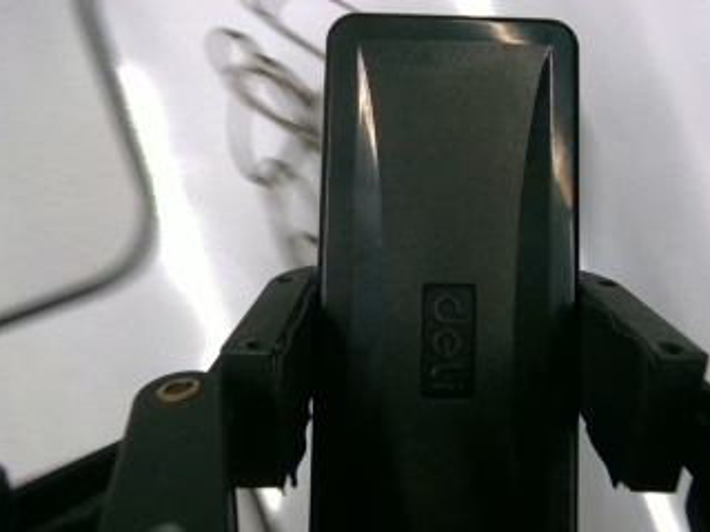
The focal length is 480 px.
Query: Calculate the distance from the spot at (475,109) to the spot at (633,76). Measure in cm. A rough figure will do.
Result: ~7 centimetres
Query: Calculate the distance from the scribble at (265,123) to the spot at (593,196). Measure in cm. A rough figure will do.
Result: ~8 centimetres
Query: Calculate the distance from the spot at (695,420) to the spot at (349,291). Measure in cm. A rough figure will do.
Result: ~5 centimetres
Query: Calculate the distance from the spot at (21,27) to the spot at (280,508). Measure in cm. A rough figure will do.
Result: ~13 centimetres
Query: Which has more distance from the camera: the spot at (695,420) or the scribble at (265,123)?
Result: The scribble at (265,123) is deeper.
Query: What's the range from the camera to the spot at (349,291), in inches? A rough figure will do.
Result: 3 inches from the camera.
